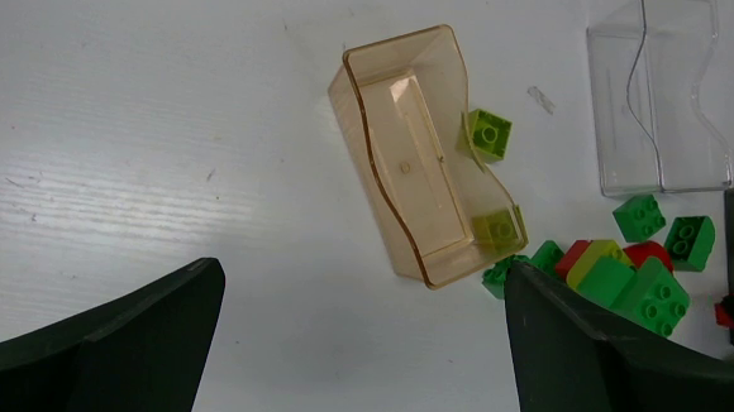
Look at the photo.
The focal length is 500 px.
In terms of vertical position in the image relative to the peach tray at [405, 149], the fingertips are further down.
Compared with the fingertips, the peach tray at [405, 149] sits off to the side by 2.9 cm right.
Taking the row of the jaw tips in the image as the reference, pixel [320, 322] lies below it.
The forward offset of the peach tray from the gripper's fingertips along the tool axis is 20.0 cm.
